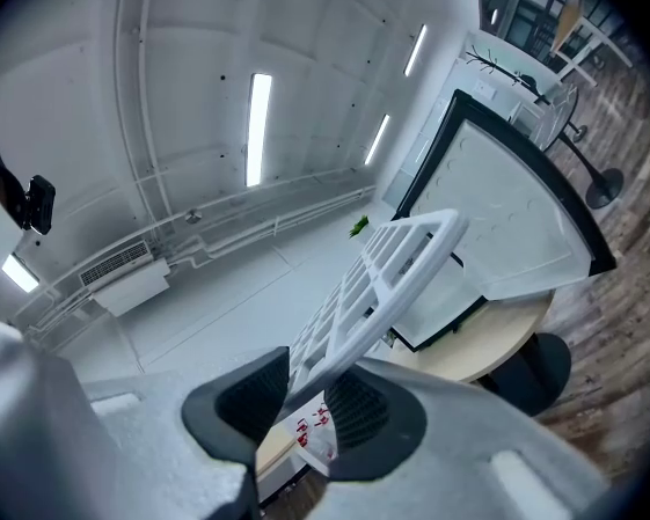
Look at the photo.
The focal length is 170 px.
| camera-to-surface at (x=358, y=345) distance (centimeters) | 7.0 |
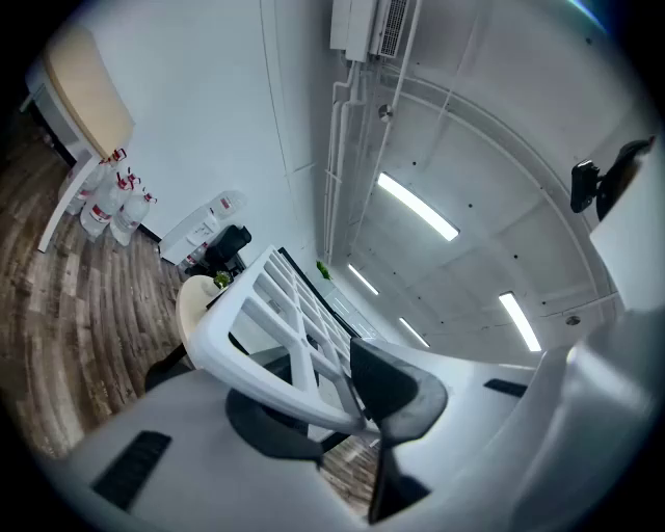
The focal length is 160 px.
| camera-to-surface at (x=282, y=160) distance (centimeters) | 208.6 |
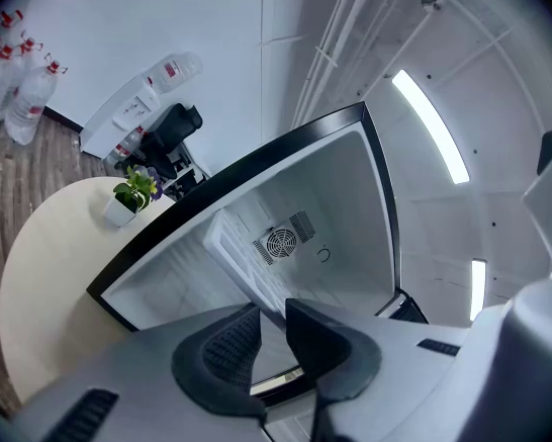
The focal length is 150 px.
| camera-to-surface at (x=366, y=262) distance (centimeters) | 33.0 |
